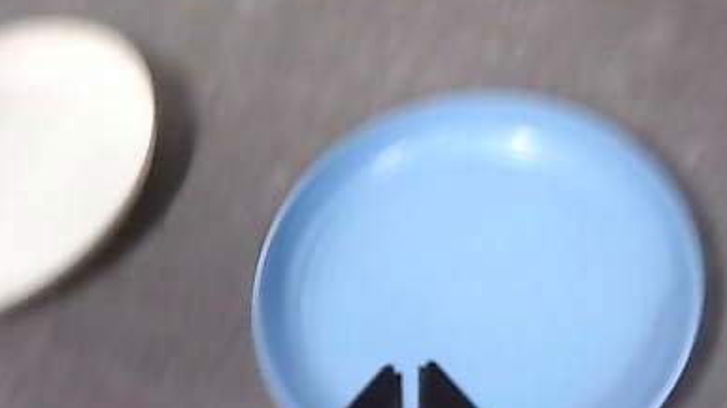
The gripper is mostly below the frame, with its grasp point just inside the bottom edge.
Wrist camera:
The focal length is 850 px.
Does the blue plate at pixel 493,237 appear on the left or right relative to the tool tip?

Right

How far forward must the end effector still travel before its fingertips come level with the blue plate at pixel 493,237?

~27.2 cm

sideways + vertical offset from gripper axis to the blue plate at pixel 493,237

Right: 4.2 cm, down: 9.9 cm

